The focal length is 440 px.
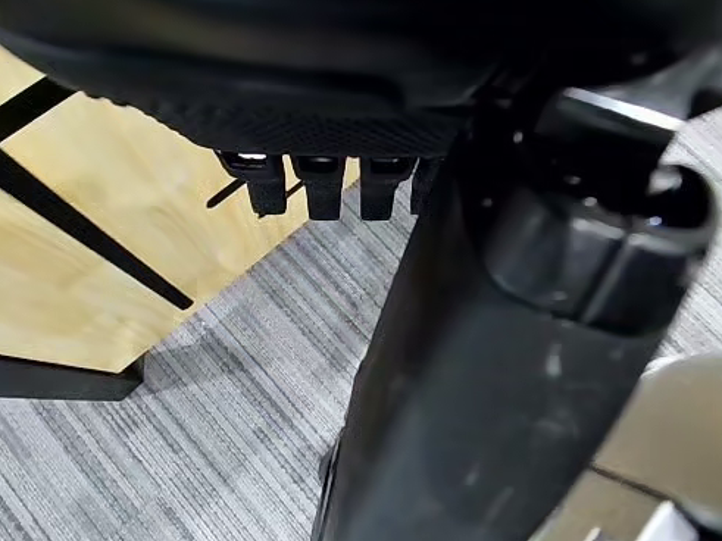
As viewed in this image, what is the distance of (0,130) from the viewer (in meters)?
0.21

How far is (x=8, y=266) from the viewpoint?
0.901ft

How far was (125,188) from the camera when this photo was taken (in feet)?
0.98

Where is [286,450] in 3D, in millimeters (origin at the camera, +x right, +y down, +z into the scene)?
(-101, 245, 611)

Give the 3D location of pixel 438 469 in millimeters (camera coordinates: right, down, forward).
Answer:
(12, 31, 71)

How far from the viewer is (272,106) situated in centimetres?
6.5

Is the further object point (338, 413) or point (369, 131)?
point (338, 413)

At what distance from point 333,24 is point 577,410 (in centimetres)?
5.6

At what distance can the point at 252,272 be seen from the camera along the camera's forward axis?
0.67 m

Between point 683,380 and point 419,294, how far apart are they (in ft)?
0.46

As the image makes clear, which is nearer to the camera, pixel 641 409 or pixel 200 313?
pixel 641 409

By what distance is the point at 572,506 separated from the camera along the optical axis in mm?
144

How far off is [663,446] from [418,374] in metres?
0.12

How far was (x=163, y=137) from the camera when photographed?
0.939 feet

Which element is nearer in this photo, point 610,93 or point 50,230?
point 610,93

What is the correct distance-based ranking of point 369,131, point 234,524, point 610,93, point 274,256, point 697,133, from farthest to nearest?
1. point 697,133
2. point 274,256
3. point 234,524
4. point 369,131
5. point 610,93

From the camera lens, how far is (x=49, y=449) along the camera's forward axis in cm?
59.3

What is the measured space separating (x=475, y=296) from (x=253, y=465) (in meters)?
0.63

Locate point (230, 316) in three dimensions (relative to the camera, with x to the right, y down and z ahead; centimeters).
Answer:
(-19.0, 6.8, 65.5)

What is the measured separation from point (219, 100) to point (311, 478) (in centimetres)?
62.1

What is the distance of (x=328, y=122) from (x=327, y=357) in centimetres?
59.6

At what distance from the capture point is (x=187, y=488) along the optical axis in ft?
1.94

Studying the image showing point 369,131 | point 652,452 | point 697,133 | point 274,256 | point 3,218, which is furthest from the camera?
point 697,133
